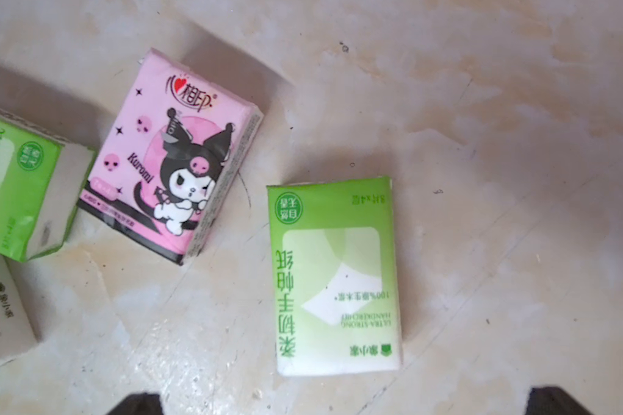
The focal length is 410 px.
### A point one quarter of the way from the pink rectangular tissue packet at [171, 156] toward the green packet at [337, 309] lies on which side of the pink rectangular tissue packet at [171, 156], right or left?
right

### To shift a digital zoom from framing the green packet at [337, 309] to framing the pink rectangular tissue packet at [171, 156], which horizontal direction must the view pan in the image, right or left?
left

